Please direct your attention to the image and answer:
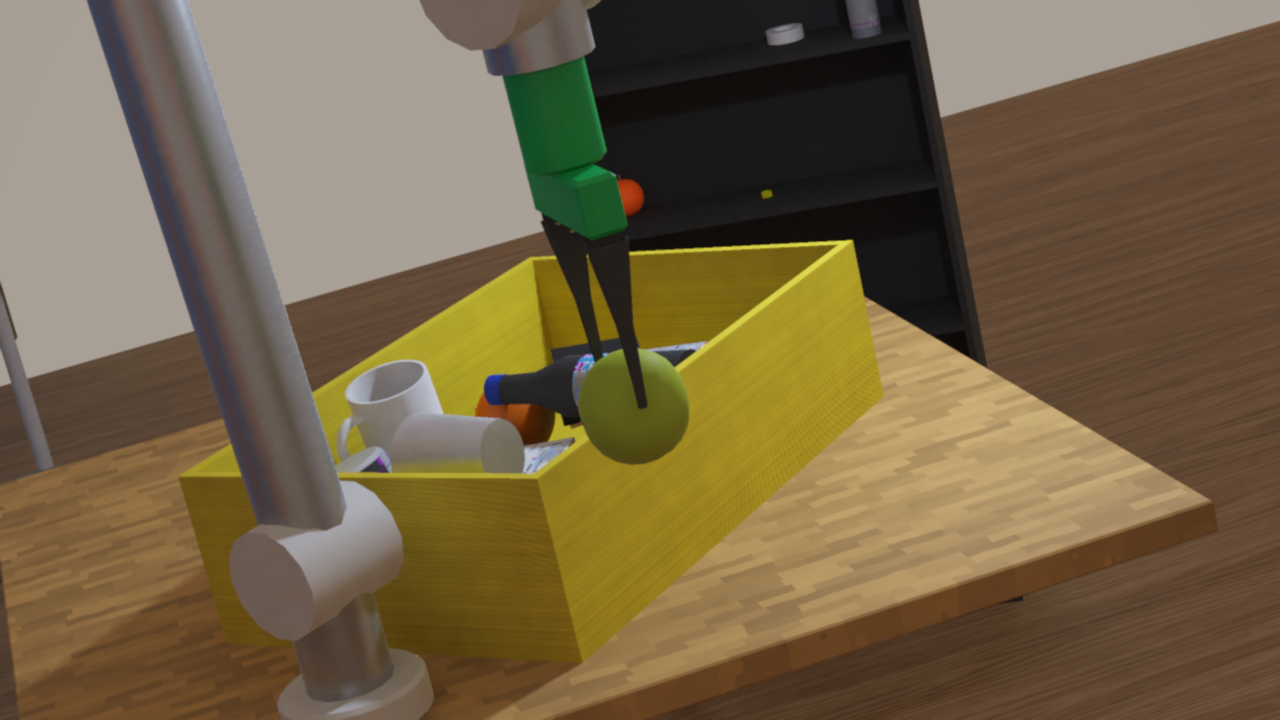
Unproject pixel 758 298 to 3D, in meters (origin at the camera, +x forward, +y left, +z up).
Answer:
(2.632, -0.123, 0.064)

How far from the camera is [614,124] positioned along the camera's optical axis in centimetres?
415.2

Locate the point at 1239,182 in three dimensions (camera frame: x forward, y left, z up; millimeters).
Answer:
(6151, -1456, 431)

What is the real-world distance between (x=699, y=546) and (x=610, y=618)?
15.7 cm

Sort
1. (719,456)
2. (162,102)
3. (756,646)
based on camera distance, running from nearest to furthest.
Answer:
(162,102)
(756,646)
(719,456)

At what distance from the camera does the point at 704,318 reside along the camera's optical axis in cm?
267.6

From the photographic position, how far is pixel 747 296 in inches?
103.86

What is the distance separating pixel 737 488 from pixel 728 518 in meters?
0.032

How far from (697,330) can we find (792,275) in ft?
0.460

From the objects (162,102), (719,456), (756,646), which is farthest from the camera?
(719,456)

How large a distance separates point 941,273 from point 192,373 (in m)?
2.944

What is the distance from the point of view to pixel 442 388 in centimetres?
262.4

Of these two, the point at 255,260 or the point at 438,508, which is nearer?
the point at 255,260

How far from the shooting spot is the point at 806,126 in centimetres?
410.5

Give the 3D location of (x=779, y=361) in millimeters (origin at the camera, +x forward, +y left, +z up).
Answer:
(2430, -134, -1)

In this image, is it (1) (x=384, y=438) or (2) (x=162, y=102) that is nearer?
(2) (x=162, y=102)

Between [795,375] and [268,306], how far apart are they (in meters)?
0.634

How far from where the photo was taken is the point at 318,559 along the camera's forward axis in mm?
2029

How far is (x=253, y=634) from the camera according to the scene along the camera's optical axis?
233.3 centimetres

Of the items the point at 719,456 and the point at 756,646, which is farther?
the point at 719,456

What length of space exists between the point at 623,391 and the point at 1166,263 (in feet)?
13.447

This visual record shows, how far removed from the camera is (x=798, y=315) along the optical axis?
2463 mm

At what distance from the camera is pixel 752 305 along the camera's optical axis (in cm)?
263.9
